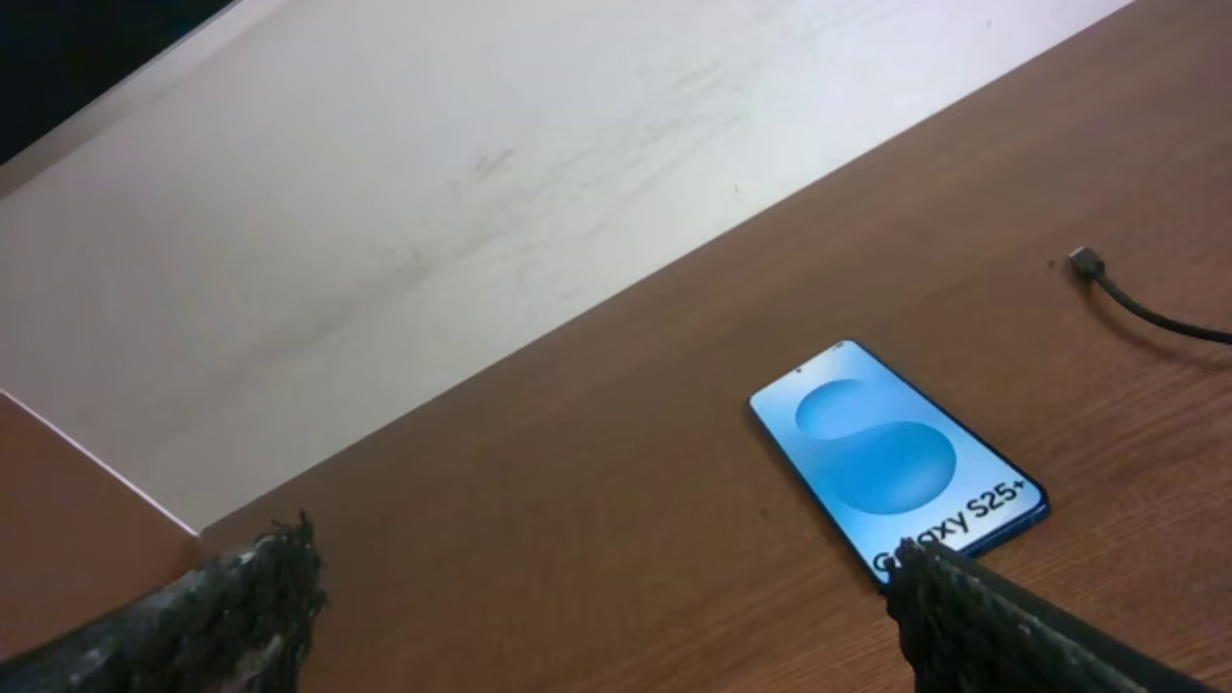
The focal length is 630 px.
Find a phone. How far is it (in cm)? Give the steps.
Location: (905, 474)
Endpoints: (824, 509), (951, 418)
Apparent size = √((951 - 824)² + (509 - 418)²) = 156 px
True size ≈ 7.4 cm
Depth = focal length × true size / apparent size = 630 × 7.4 / 156 = 29.9 cm
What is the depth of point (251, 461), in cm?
68.5
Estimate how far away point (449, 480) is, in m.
0.51
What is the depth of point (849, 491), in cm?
29.6
